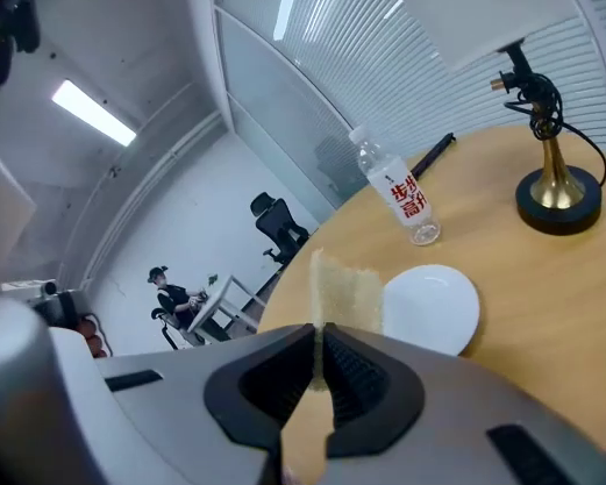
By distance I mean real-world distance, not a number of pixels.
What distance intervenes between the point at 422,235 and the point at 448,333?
0.574 feet

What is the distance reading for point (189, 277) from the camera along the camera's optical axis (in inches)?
112.82

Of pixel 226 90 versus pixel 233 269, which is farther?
pixel 233 269

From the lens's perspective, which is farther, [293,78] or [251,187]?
[251,187]

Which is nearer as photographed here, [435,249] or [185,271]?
[435,249]

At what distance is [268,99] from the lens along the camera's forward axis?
125.3 centimetres

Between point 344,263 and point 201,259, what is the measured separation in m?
3.085

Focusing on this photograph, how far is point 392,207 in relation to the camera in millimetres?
263

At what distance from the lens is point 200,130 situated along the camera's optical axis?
7.871ft

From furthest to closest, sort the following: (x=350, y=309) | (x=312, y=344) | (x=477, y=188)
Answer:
(x=477, y=188) > (x=350, y=309) > (x=312, y=344)

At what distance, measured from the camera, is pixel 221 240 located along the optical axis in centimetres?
292.4

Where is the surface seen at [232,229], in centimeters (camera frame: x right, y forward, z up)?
(-122.3, 294.7, 21.5)

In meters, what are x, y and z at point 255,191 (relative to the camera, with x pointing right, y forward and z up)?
(-0.842, 2.976, 0.887)

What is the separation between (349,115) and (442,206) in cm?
81.6

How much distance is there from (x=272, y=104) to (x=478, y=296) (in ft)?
5.720

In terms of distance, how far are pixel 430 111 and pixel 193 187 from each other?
11.221ft

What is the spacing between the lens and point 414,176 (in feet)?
1.500

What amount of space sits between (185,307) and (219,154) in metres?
2.532

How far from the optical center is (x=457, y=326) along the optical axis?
14.4 cm

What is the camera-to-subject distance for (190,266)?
2863 mm

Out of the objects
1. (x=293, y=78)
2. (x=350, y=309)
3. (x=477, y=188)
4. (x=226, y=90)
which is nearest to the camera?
(x=350, y=309)

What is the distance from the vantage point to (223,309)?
2.250 meters

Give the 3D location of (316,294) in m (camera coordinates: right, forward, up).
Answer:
(0.009, 0.118, -0.036)
